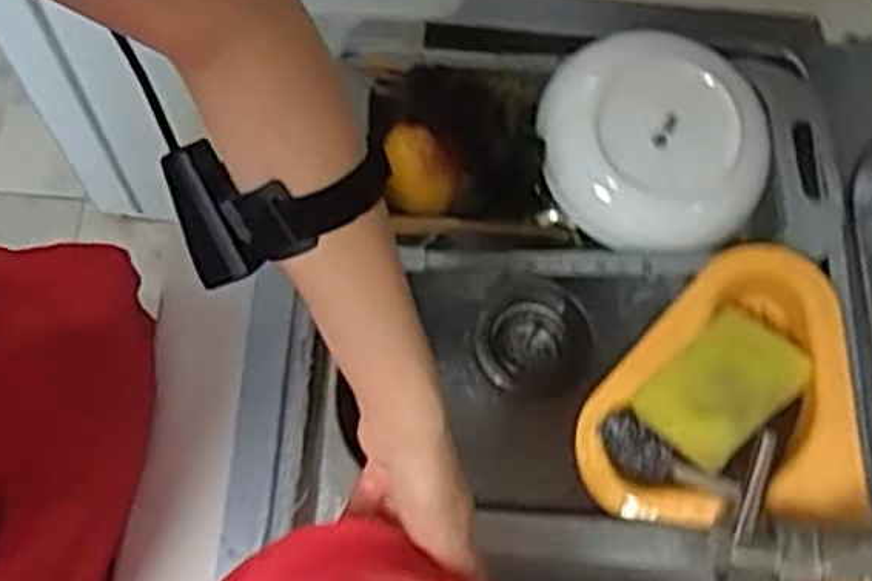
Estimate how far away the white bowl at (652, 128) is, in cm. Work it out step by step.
Edges: (537, 135), (770, 135)
Real span ~ 18.9 cm
Span in pixels = 770 - 537 = 233 px
Focal length ~ 980 px
Depth = focal length * real span / span in pixels = 980 * 18.9 / 233 = 79.5 cm
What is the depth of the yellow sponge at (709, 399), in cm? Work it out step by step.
Edges: (664, 443), (782, 333)
Real span ~ 11.5 cm
Span in pixels = sqrt((782 - 664)**2 + (443 - 333)**2) = 161 px
Depth = focal length * real span / span in pixels = 980 * 11.5 / 161 = 70.0 cm
